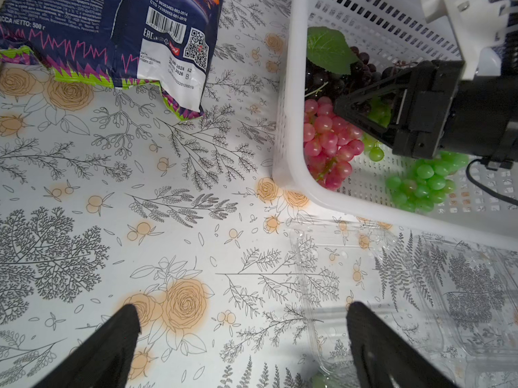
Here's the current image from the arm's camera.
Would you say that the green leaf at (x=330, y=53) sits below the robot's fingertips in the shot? no
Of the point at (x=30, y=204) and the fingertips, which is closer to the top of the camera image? the point at (x=30, y=204)
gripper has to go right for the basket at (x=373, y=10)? yes
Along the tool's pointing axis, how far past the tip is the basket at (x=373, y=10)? 27.9 cm
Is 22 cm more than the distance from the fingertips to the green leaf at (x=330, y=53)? no
